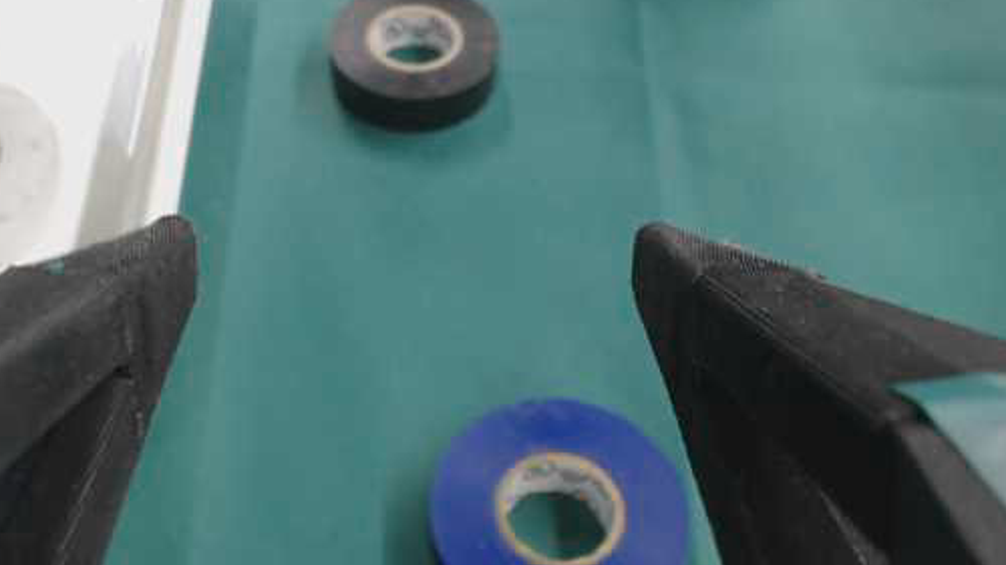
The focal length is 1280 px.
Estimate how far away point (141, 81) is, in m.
0.501
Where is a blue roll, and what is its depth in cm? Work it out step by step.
Pixel: (568, 447)
Opposite edges: (429, 516), (687, 516)
Size in the image = 687 − 429 = 258 px
True size ≈ 7.4 cm
Distance = focal length × true size / size in the image = 1280 × 7.4 / 258 = 36.7 cm
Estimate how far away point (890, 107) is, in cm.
50.5
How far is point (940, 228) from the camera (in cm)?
46.5
